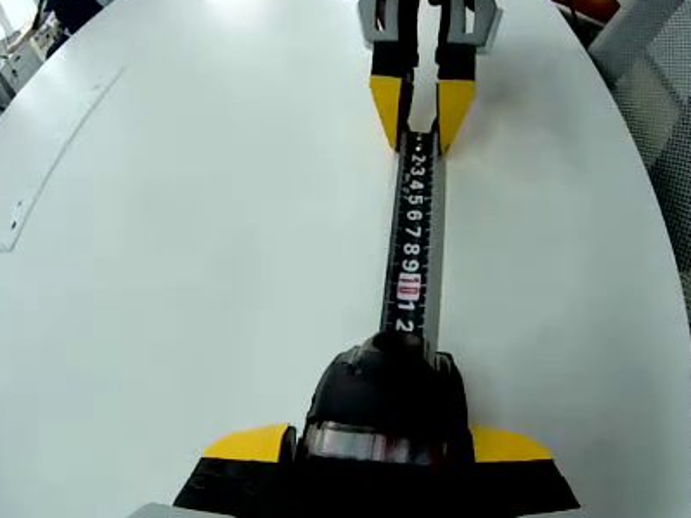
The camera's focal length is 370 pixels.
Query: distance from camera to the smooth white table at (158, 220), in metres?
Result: Around 0.240 metres.
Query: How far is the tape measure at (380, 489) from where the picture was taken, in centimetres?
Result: Around 7.1 centimetres.
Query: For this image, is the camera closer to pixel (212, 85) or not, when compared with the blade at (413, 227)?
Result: No.
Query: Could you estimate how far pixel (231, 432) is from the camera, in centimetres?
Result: Around 16.5 centimetres.
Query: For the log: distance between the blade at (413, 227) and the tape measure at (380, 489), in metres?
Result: Around 0.143 metres.
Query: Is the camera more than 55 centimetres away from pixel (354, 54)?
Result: No.
